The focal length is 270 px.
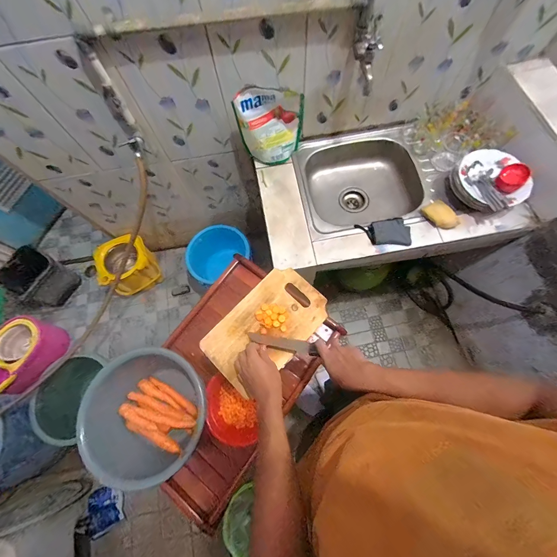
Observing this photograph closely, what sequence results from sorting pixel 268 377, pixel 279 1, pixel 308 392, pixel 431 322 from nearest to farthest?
pixel 268 377 → pixel 279 1 → pixel 308 392 → pixel 431 322

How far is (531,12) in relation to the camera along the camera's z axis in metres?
0.717

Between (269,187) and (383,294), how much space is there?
967 millimetres

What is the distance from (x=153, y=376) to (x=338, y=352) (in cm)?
57.9

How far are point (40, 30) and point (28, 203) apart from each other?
1316 millimetres

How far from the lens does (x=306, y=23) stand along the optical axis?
63.9 cm

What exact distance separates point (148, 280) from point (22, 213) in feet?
2.743

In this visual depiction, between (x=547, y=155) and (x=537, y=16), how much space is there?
36.2 cm

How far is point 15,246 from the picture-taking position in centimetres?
150.7

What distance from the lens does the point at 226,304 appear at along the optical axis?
0.890 meters

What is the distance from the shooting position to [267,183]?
0.906m

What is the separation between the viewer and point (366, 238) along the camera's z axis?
0.844 meters

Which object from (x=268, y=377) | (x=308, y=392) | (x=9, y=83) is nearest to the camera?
(x=268, y=377)

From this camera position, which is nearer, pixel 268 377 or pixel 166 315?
pixel 268 377

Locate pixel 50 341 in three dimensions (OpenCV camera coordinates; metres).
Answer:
(-1.164, 0.325, 1.365)

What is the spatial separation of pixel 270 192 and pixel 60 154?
2.345 ft

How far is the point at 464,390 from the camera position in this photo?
378 mm

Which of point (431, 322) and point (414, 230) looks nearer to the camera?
point (414, 230)

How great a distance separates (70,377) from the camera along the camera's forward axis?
1.210 m

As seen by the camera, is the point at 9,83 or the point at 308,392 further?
the point at 308,392

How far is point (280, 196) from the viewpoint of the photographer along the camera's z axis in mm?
894

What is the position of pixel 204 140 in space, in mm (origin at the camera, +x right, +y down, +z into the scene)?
(-249, -469, 905)

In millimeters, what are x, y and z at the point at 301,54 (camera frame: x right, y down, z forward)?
(59, -589, 704)
